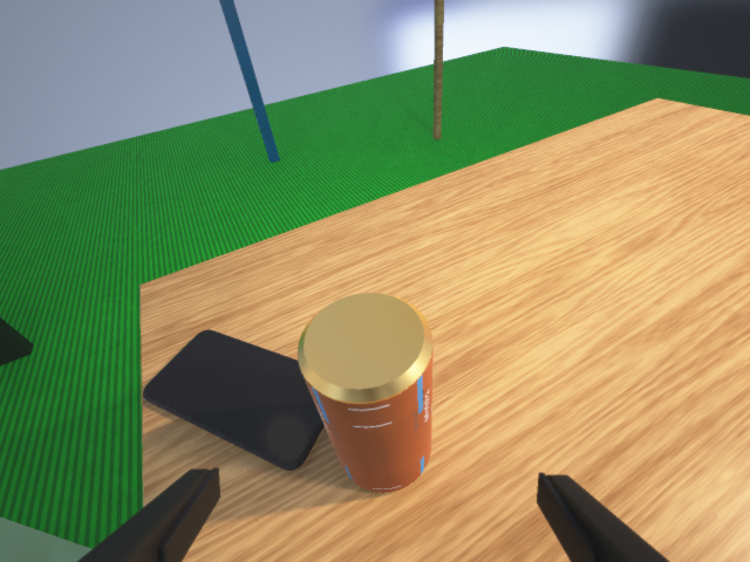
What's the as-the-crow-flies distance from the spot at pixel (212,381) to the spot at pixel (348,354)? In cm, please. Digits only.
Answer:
18.9
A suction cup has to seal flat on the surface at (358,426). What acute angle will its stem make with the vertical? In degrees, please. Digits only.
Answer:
90
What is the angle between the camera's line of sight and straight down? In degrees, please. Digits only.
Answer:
48
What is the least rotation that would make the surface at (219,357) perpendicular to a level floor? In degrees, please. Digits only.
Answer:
90
